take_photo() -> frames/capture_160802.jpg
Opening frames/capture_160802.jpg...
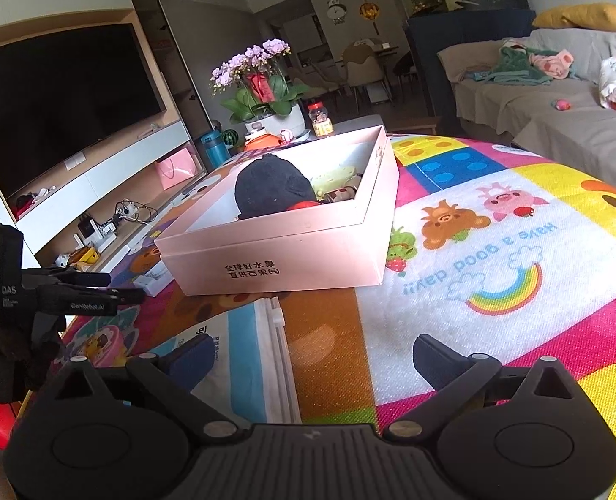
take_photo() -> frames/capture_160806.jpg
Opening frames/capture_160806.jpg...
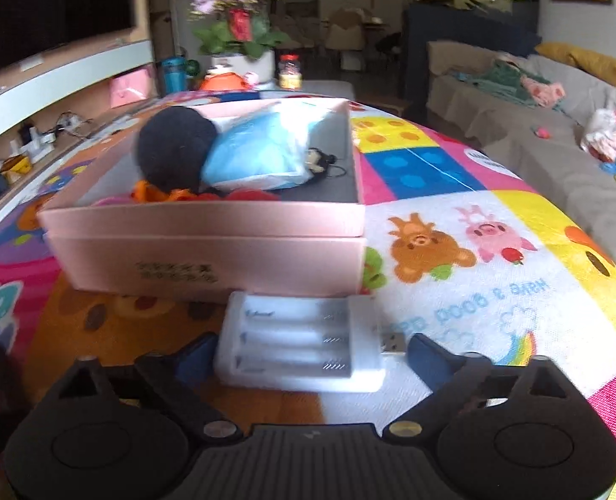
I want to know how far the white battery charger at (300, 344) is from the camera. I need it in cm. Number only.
12.4
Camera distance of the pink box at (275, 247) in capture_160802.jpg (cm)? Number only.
22.5
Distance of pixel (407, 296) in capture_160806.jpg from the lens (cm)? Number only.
18.1
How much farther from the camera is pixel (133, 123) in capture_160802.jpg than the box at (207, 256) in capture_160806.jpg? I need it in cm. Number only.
184.0
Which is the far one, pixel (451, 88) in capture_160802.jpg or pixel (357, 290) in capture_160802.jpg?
pixel (451, 88) in capture_160802.jpg
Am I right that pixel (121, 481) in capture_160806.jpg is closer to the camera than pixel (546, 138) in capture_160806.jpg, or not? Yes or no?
Yes.
